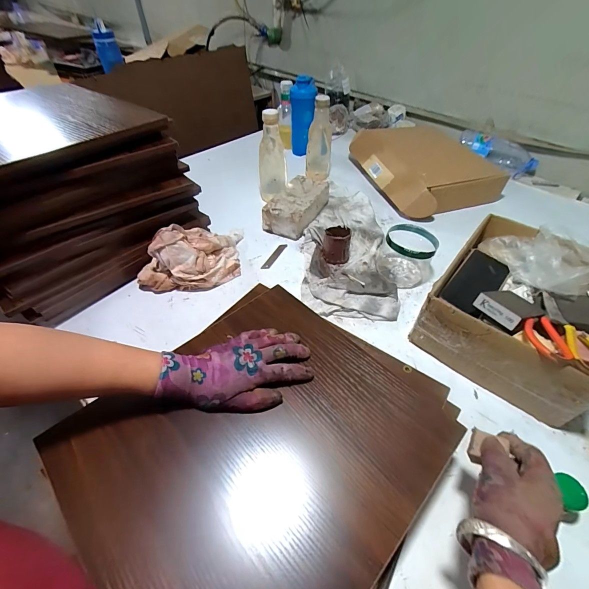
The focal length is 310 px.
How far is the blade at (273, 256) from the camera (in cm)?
73.2
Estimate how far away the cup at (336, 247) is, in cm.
70.3
